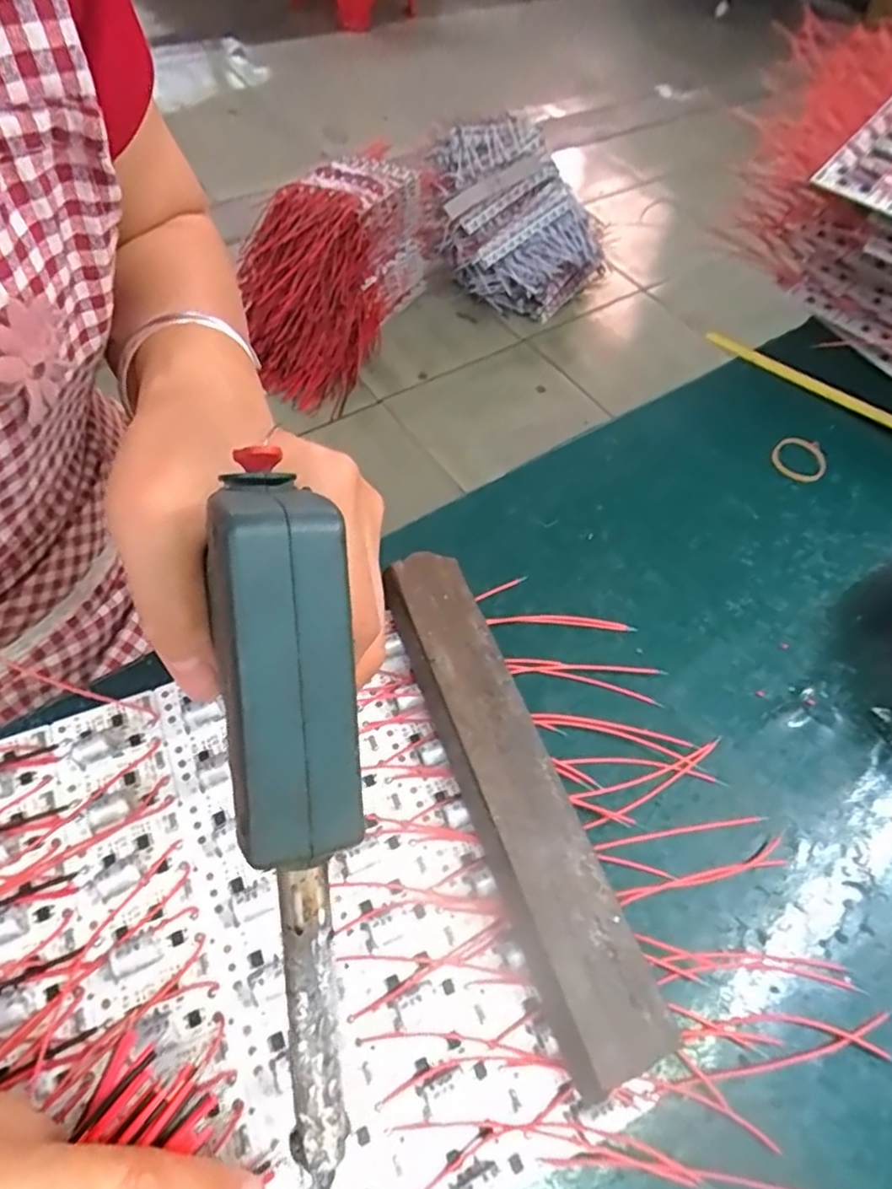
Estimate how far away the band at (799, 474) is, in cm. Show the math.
Opposite edges: (770, 460), (826, 460)
Actual span ≈ 3.1 cm
Span in pixels = 826 - 770 = 56 px
Focal length ≈ 660 px
Depth = focal length · actual span / span in pixels = 660 · 3.1 / 56 = 36.5 cm
